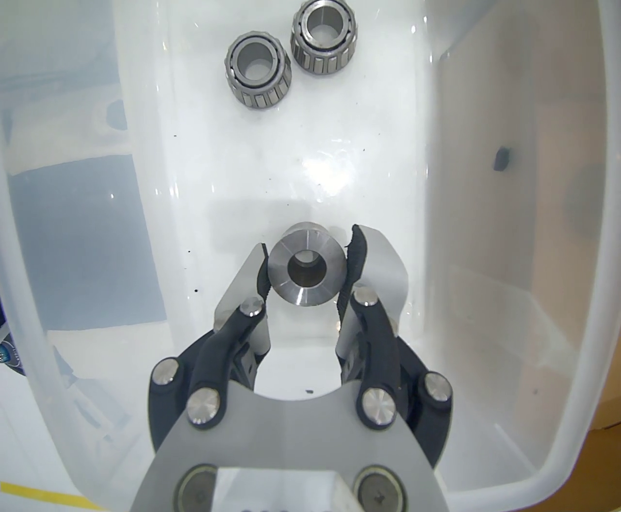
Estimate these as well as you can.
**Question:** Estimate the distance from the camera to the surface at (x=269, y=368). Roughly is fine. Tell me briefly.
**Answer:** 178 mm from the camera.

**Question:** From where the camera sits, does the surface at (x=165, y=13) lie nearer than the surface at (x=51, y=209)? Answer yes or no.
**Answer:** Yes.

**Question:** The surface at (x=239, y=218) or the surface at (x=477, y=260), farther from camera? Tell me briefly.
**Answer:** The more distant is the surface at (x=239, y=218).

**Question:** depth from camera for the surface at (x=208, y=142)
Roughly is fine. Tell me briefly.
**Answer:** Maybe 149 mm.

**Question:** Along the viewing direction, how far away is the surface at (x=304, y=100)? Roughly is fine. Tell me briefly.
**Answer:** I'd estimate 141 mm.

